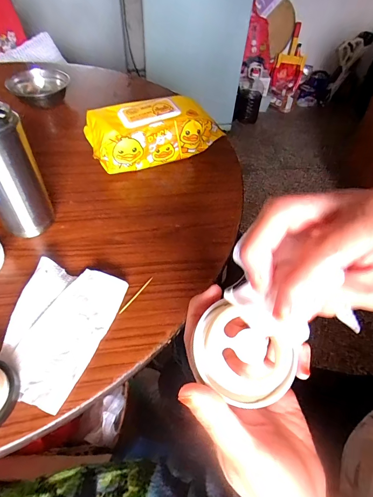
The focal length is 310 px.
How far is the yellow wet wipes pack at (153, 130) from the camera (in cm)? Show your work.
Edges: (89, 145), (213, 120)
Actual size ≈ 22.0 cm
Size in the image = √((213 − 89)² + (145 − 120)²) = 126 px
Depth = focal length × actual size / size in the image = 310 × 22.0 / 126 = 54.1 cm
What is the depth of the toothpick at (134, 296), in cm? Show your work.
Edges: (152, 278), (118, 314)
Actual size ≈ 5.8 cm
Size in the image = √((152 − 118)² + (314 − 278)²) = 50 px
Depth = focal length × actual size / size in the image = 310 × 5.8 / 50 = 36.0 cm
